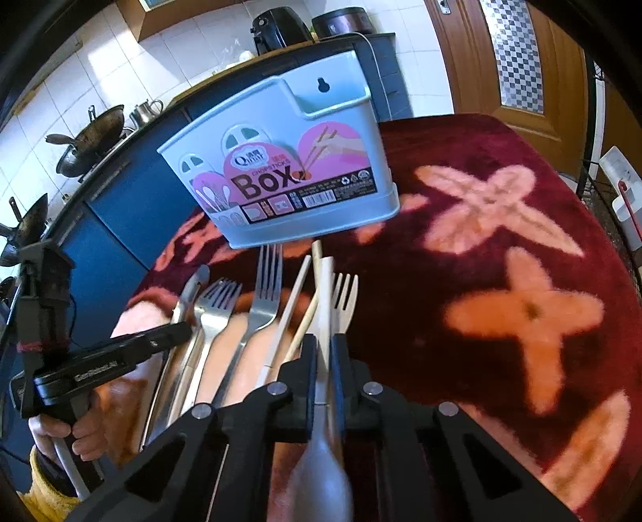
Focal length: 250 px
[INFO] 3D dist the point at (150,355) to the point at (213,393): 60 mm
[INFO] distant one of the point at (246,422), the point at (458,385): the point at (458,385)
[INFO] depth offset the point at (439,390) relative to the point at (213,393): -44 mm
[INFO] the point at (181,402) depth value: 148 mm
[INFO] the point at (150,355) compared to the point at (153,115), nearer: the point at (150,355)
